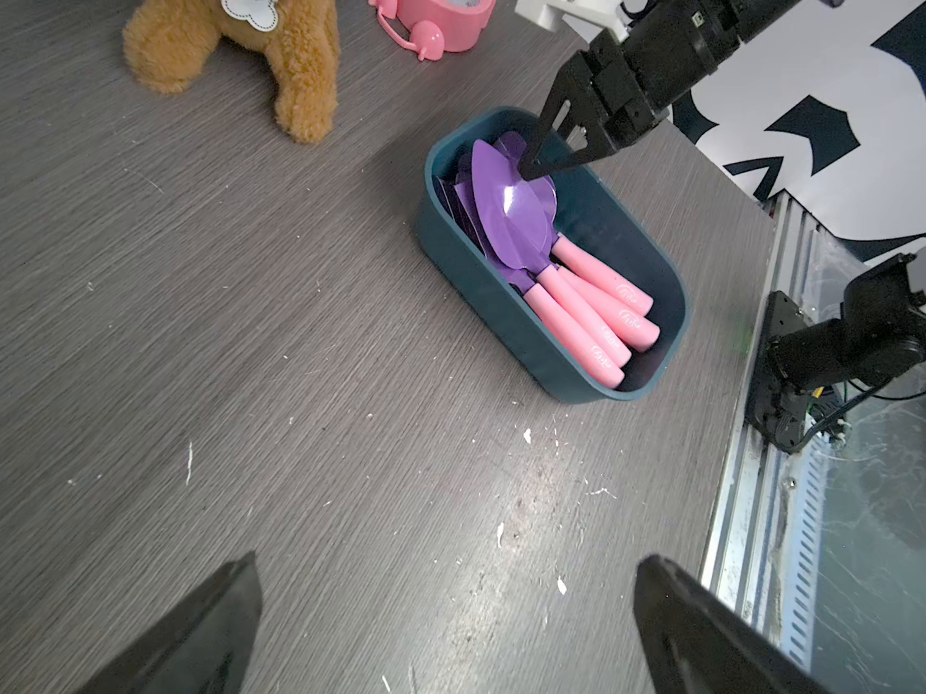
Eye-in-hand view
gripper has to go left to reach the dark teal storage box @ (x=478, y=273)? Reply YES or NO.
NO
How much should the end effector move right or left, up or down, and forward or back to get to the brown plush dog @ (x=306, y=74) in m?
left 0.105 m, then up 0.126 m, then forward 0.319 m
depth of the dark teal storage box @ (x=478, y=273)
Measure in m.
0.316 m
